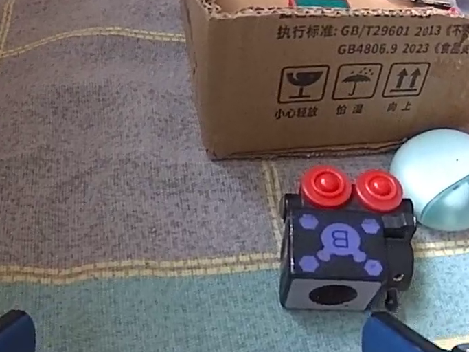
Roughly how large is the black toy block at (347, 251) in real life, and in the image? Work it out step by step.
Real span ≈ 4.8 cm
Opposite edges: (346, 309), (350, 182)
Span in the image = √((350 − 346)² + (309 − 182)²) = 127 px
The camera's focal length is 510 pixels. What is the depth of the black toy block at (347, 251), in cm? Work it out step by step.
Depth = focal length × real span / span in the image = 510 × 4.8 / 127 = 19.3 cm
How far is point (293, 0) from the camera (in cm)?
21.7
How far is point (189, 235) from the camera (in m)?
0.212
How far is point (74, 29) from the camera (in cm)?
30.1
